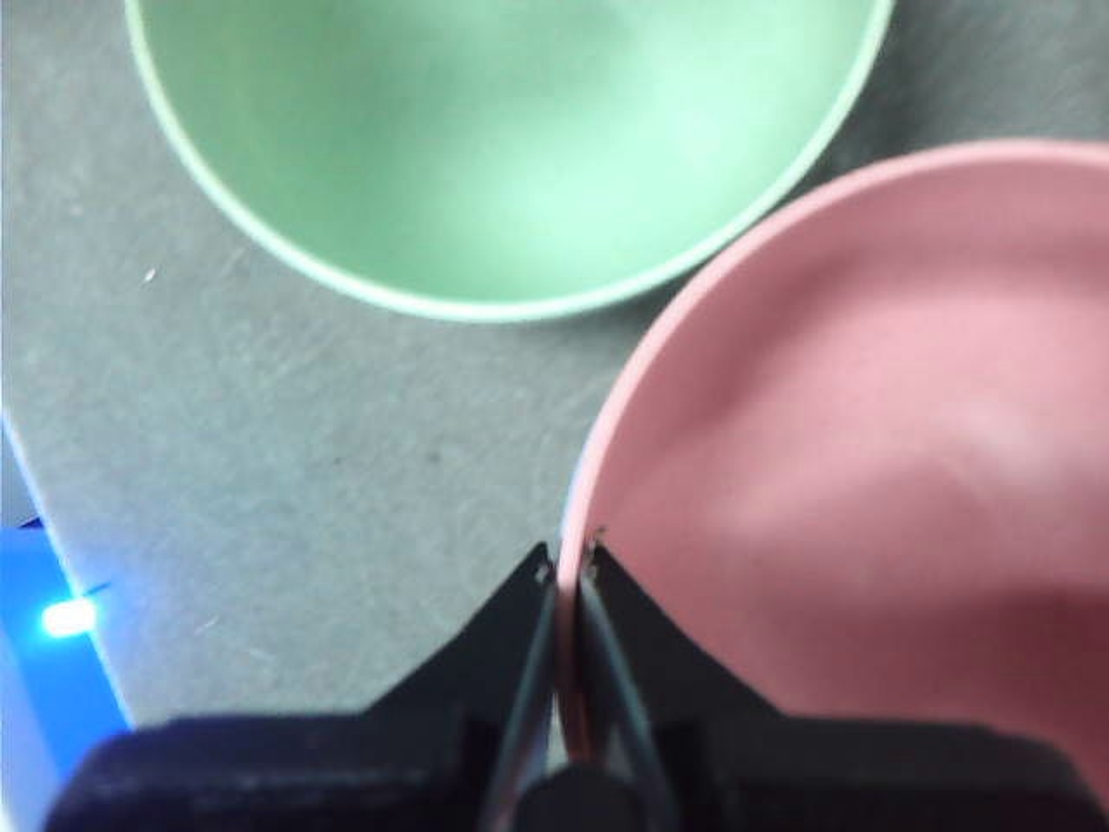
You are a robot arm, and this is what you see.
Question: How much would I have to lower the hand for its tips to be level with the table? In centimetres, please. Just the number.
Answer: 7.9

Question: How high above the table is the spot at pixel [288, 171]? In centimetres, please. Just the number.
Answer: 3.6

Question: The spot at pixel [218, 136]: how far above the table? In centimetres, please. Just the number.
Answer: 4.7

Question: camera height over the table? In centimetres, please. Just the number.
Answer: 21.3

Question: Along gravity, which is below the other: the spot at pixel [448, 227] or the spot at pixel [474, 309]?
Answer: spot at pixel [448, 227]

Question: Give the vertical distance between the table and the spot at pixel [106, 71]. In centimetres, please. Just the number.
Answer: 0.0

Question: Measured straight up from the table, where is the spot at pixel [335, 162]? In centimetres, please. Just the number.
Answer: 2.2

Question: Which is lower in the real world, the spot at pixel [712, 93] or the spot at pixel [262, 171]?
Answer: spot at pixel [712, 93]

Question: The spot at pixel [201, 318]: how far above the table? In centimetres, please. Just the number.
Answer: 0.0

